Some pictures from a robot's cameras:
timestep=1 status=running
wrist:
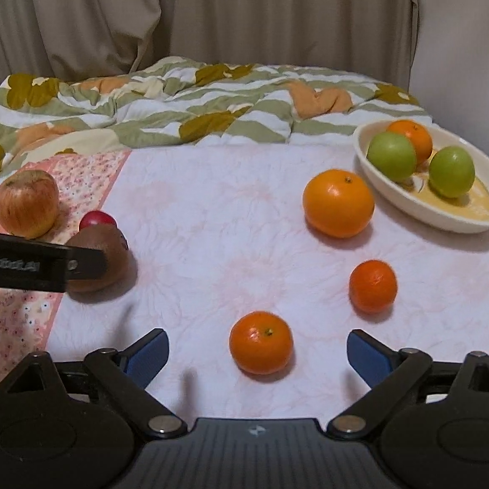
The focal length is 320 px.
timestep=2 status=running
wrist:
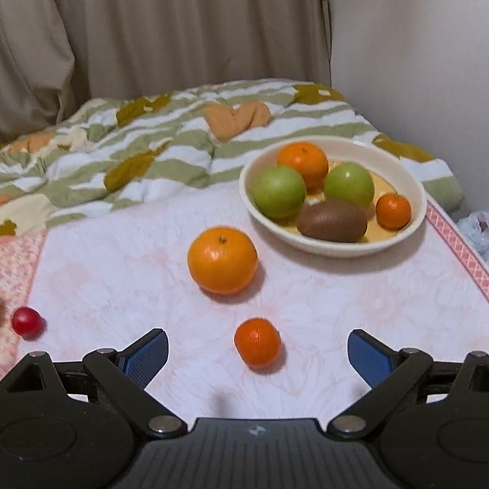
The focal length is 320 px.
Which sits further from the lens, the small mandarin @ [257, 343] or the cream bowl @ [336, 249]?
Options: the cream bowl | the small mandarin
the cream bowl

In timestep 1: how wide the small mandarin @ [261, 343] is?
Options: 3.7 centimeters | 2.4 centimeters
3.7 centimeters

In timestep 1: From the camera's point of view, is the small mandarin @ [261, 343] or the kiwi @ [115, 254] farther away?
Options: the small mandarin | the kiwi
the kiwi

